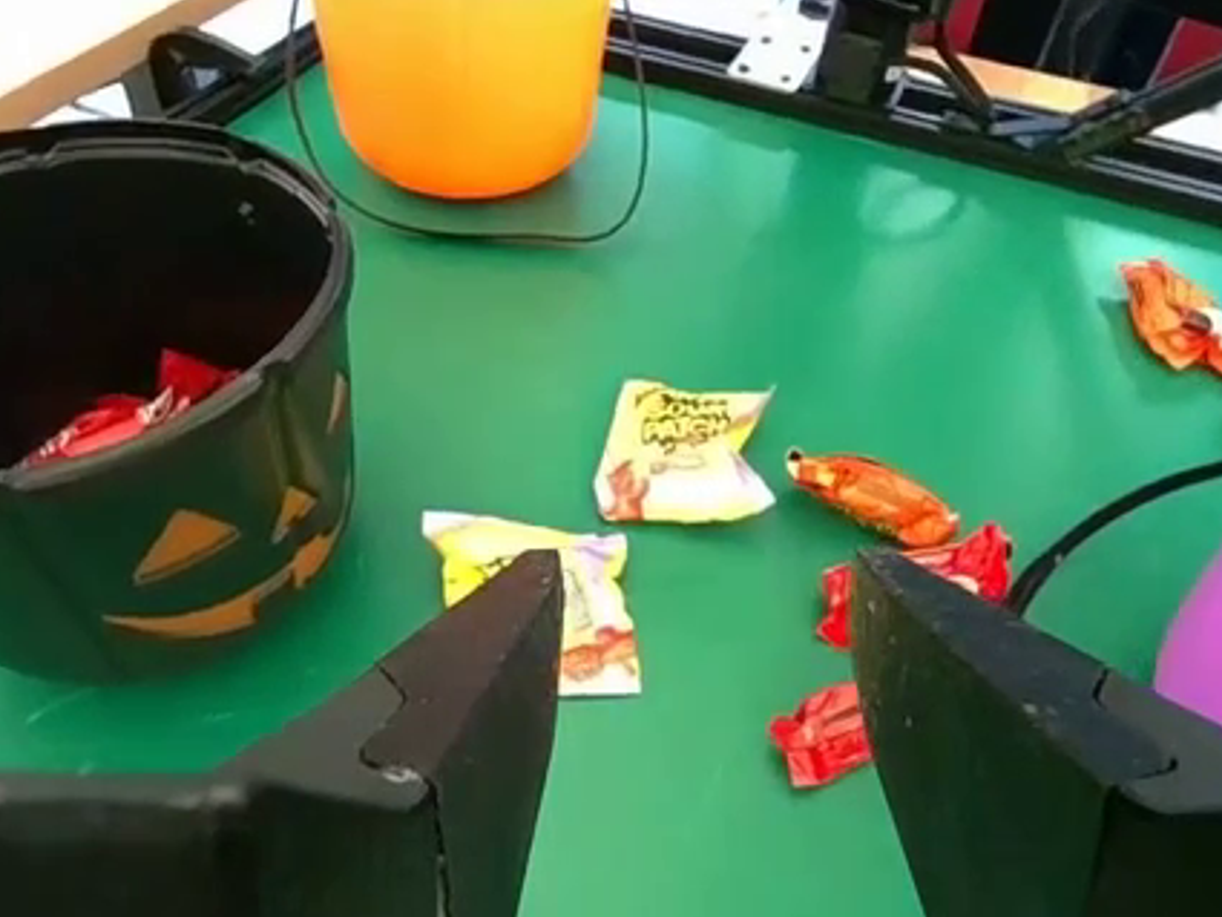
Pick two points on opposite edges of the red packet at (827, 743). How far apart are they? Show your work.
Physical size ≈ 2.7 cm
Endpoints: (808, 699), (840, 773)
Apparent size = sqrt((840 - 808)^2 + (773 - 699)^2) = 81 px
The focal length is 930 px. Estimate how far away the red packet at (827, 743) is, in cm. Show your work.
Depth = focal length * physical size / apparent size = 930 * 2.7 / 81 = 31.0 cm
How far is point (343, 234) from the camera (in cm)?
28.9
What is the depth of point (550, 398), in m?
0.440
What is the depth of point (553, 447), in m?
0.418
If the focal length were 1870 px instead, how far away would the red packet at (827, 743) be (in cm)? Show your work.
Depth = focal length * physical size / apparent size = 1870 * 2.7 / 81 = 62.3 cm
